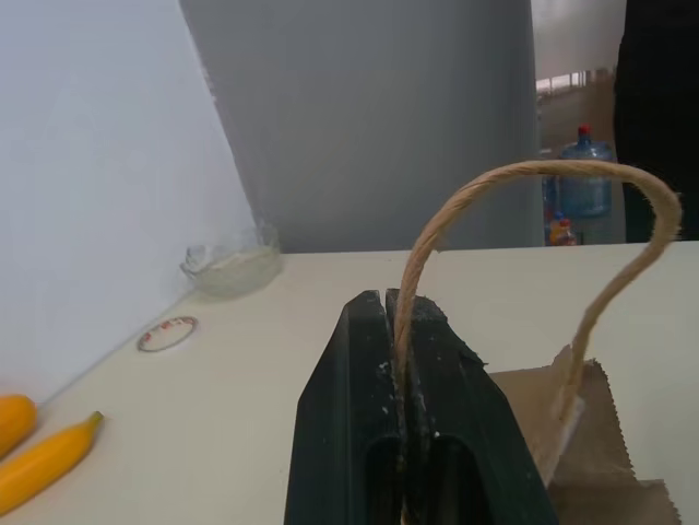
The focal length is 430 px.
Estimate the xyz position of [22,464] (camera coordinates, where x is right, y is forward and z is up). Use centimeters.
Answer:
(-30.0, 39.1, -18.1)

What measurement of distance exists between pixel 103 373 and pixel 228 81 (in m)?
0.511

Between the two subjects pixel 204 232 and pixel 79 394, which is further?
pixel 204 232

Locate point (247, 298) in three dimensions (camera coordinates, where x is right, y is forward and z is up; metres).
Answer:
(-0.156, 0.658, -0.048)

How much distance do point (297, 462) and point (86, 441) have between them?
1.522 ft

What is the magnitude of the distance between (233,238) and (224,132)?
0.196m

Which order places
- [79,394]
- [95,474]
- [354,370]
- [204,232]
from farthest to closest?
[204,232] > [79,394] > [95,474] > [354,370]

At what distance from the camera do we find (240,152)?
80.1cm

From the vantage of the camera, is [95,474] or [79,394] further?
[79,394]

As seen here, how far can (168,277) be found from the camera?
0.698m

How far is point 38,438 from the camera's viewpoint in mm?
471

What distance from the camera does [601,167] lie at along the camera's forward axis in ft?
0.212

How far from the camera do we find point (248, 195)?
0.838m

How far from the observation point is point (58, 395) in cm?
54.9

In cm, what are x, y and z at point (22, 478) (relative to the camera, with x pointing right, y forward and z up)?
(-29.4, 38.4, -19.0)

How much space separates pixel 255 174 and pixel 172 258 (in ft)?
0.732

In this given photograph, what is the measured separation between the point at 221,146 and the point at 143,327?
34.8 centimetres

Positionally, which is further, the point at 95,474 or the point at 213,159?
the point at 213,159

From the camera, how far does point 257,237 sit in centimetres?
81.3

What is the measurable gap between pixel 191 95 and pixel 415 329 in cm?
78.2

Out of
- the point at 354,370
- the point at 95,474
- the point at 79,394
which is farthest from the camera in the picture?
the point at 79,394

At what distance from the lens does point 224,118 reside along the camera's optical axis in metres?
0.782

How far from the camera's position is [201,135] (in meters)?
0.755
